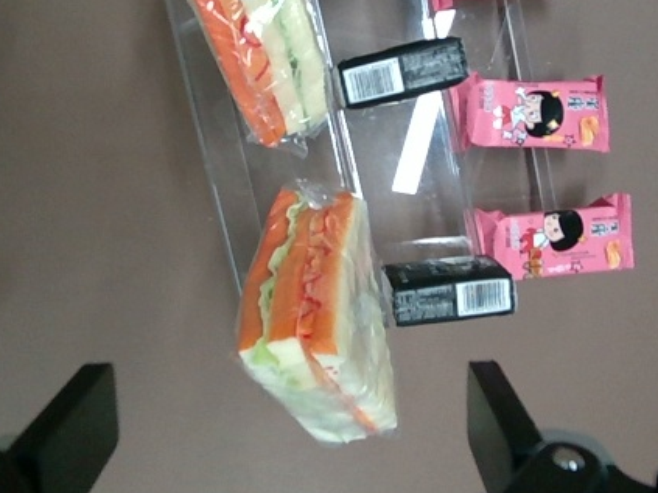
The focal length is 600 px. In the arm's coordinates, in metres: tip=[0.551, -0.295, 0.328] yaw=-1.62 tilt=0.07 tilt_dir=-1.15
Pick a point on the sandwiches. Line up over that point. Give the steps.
Sandwiches: at (315, 310)
Going straight down, the gripper lands at: (300, 249)
Gap right in the image ≈ 0.006 m
Gap up in the image ≈ -0.017 m
Image right, in the arm's axes = (cos(yaw), sin(yaw)) = (cos(-1.62), sin(-1.62)) = (-0.049, -0.999)
Image up, in the arm's axes = (-sin(yaw), cos(yaw)) = (0.999, -0.049)
Move = gap right × image right + gap up × image up = 0.006 × (-0.049, -0.999) + (-0.017) × (0.999, -0.049) = (-0.017, -0.005) m
New position = tip + move = (0.551, -0.295) + (-0.017, -0.005) = (0.534, -0.300) m
Length of the move = √((-0.017)² + (-0.005)²) = 0.018 m
Lined up before the move (within 0.02 m)? 0.018 < 0.02, so yes
